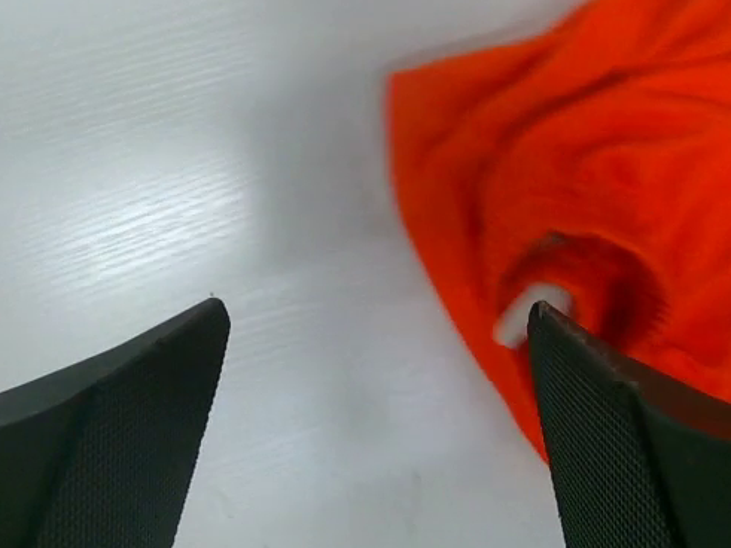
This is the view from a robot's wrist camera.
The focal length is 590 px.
Lining my fingers up with the shorts at (x=666, y=149) takes a sideways move of 0.138 m to the right.
The gripper's remaining advance to be level with the shorts at (x=666, y=149) is 0.139 m.
